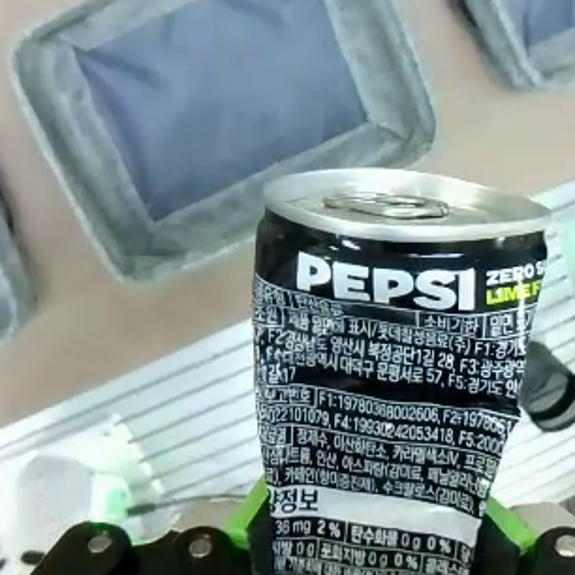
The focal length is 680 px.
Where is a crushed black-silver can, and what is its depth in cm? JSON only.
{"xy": [389, 367], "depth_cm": 10.2}
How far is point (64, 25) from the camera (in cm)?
48.0
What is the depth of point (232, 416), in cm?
80.9
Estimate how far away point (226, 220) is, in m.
0.577
